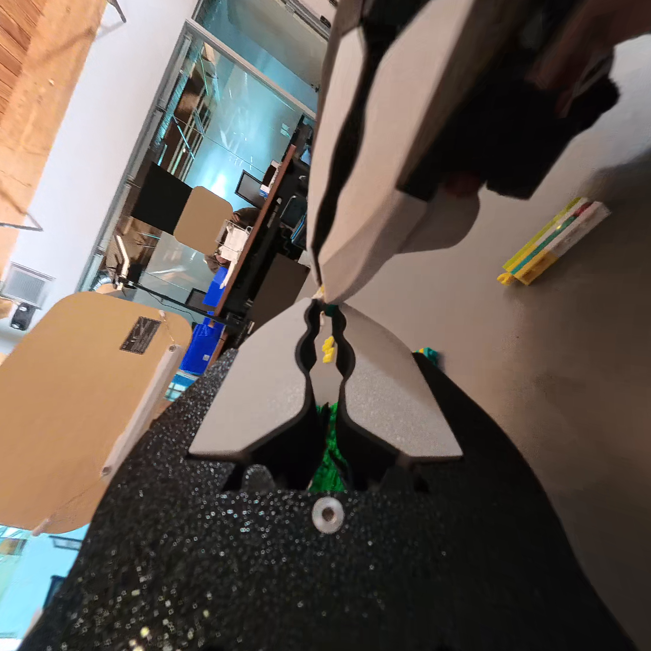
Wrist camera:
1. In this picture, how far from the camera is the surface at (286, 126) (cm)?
362.1 centimeters
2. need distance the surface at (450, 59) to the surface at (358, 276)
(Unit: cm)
6.1 centimeters
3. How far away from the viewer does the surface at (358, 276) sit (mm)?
103 millimeters
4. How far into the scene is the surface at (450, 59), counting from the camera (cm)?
6.2 centimeters
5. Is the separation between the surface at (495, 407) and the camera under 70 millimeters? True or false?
false
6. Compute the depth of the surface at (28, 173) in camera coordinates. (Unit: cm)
287.8 centimeters
